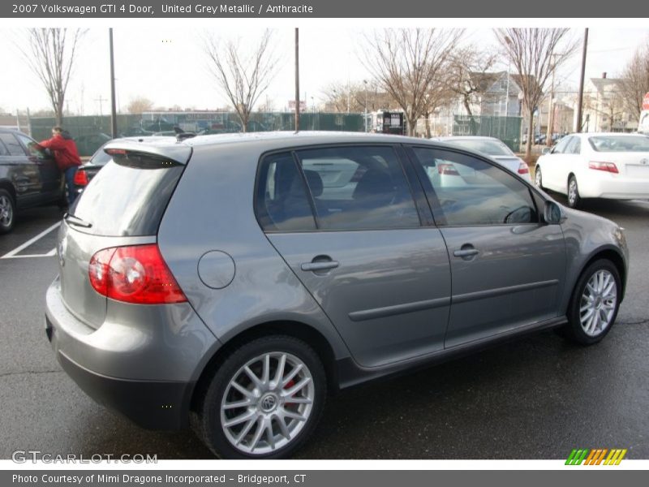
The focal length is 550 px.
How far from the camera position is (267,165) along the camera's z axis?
2822 mm

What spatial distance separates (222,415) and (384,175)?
1.60 meters

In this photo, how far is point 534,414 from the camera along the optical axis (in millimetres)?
3234

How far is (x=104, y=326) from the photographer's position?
2.51 meters

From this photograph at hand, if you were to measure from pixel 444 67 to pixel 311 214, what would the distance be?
23562 mm

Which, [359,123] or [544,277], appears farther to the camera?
[359,123]

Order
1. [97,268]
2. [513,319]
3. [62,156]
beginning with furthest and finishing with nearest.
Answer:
[62,156] > [513,319] > [97,268]

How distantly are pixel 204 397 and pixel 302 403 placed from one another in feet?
1.76

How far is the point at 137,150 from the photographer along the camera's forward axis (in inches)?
110

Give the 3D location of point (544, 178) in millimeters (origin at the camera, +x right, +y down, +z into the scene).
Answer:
(5108, -1515, 12664)

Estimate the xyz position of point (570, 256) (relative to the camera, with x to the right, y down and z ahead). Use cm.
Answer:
(174, 9, 387)

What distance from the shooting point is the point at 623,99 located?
49.3 m

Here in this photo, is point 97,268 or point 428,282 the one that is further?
point 428,282

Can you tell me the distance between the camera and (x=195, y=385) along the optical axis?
8.29ft

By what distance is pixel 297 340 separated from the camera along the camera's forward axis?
273 cm

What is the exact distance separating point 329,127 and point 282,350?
30136 mm

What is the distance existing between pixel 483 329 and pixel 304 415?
1.34 meters

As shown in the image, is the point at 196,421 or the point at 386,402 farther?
the point at 386,402

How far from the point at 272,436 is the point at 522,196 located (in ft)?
7.61

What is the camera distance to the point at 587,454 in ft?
9.39

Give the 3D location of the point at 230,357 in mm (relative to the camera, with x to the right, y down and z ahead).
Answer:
(-434, 528, 2531)

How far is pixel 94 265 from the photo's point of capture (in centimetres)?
256

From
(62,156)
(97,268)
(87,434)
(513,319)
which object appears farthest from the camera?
(62,156)
